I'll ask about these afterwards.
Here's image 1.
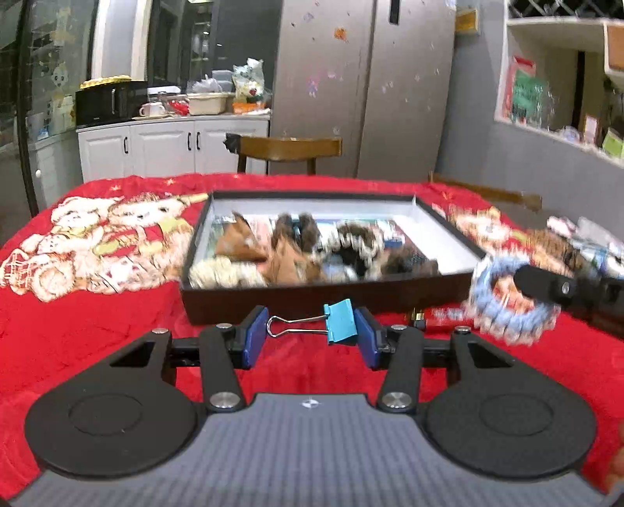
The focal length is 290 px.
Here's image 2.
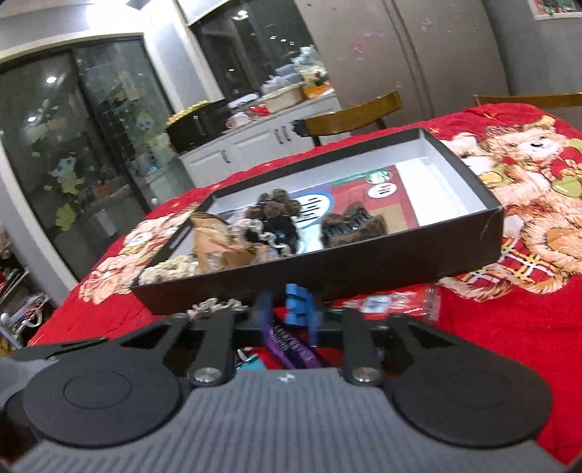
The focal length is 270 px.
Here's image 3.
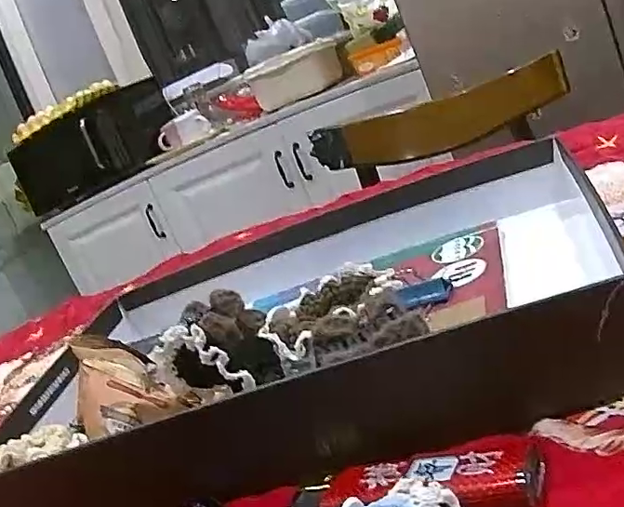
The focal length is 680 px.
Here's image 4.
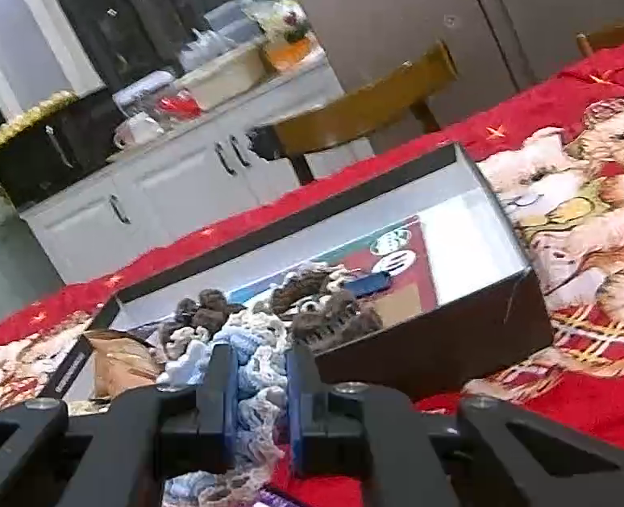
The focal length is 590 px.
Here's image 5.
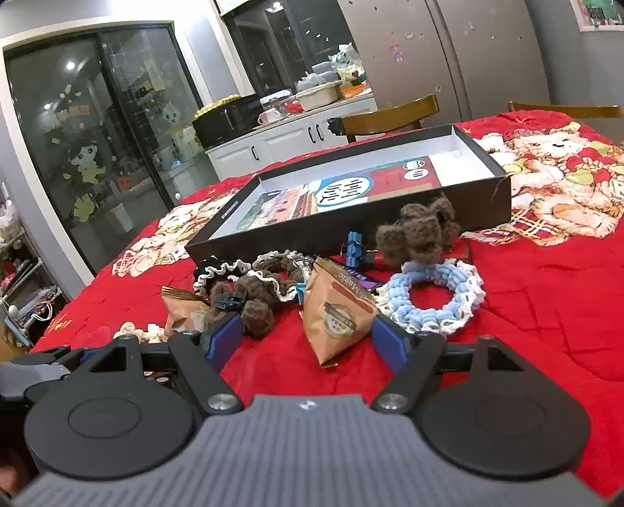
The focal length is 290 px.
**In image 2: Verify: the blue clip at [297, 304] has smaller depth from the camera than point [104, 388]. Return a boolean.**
false

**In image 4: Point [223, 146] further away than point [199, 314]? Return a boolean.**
true

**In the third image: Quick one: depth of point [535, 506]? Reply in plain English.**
Roughly 0.176m from the viewpoint.

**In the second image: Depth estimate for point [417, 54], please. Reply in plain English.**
Close to 0.941m.

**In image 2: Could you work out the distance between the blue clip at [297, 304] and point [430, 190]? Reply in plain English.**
Looks like 0.173m.

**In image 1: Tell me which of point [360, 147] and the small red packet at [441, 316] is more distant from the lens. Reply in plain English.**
That would be point [360, 147].

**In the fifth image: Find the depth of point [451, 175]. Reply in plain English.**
0.286m.

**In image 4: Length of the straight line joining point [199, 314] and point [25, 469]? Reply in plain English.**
Close to 0.315m.

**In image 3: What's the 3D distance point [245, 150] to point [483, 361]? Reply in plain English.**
It comes to 1.757m.

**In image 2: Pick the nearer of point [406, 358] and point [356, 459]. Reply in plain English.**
point [356, 459]

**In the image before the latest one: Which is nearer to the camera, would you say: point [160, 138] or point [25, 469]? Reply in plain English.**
The closer one is point [25, 469].

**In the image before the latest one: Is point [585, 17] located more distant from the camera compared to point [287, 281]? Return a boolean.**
true

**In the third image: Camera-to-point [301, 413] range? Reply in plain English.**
Estimated at 0.228m.

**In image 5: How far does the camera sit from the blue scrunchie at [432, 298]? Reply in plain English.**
Somewhere near 0.167m.

